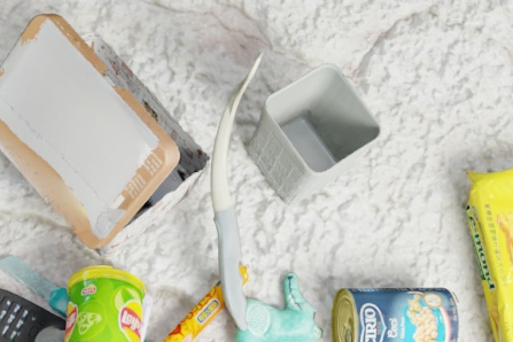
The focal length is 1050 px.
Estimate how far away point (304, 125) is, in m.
0.995
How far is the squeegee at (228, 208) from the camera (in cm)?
98.8
